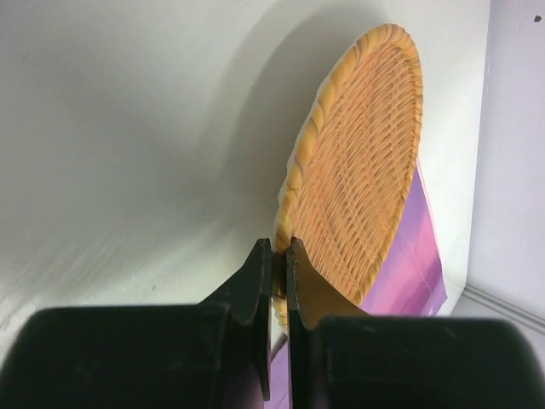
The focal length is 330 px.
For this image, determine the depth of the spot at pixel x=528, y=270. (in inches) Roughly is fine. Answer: 27 inches
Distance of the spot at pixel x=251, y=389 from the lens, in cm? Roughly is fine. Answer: 6 centimeters
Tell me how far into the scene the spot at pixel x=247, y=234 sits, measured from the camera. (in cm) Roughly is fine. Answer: 18 centimeters
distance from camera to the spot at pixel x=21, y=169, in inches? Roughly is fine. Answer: 4 inches
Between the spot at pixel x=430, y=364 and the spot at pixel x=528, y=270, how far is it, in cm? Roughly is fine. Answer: 84 centimeters
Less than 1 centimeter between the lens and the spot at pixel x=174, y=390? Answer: no
